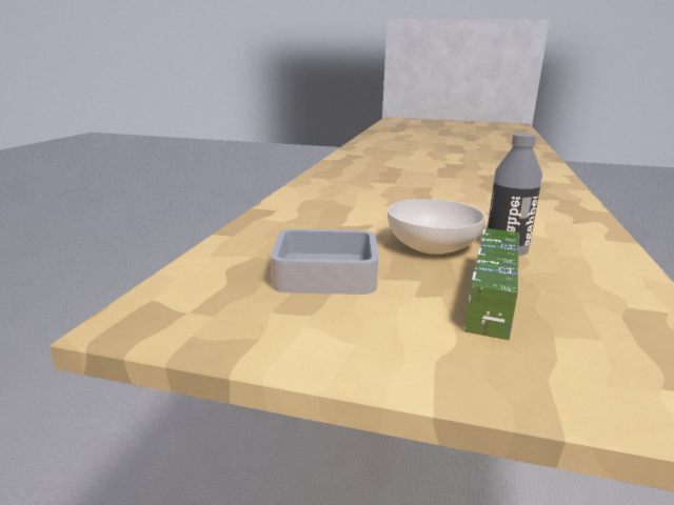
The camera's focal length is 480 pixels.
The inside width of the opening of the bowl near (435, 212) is 13.1 cm.
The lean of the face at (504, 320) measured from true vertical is 0°.
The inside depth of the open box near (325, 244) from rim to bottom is 3.2 cm.
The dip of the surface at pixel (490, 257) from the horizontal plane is 0°.
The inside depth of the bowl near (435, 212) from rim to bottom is 5.1 cm.
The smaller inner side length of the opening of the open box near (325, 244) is 9.4 cm.
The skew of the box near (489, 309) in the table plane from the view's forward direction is 19°.
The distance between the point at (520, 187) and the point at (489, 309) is 23.9 cm.
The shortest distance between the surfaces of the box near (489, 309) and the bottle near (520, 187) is 5.2 cm.
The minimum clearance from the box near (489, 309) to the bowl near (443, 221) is 1.5 cm.
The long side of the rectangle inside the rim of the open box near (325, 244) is 11.0 cm.
